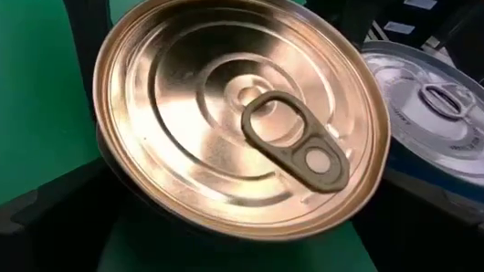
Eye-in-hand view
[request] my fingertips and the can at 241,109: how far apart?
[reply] Approx. 35 mm.
